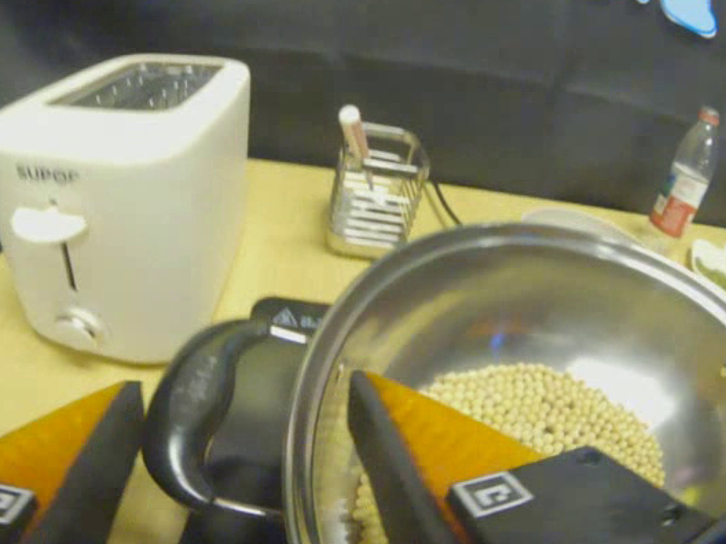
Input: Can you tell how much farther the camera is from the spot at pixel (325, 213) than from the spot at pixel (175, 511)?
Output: The spot at pixel (325, 213) sits 0.276 m further back.
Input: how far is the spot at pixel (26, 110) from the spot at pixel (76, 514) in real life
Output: Just about 0.233 m.
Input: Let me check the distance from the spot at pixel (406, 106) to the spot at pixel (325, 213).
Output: It's about 0.225 m.
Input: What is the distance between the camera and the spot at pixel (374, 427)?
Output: 0.124 m or so.
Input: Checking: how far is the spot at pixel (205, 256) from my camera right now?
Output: Around 0.274 m.
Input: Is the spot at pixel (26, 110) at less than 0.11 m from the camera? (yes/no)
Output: No.
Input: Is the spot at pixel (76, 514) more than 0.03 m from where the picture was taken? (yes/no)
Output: Yes.
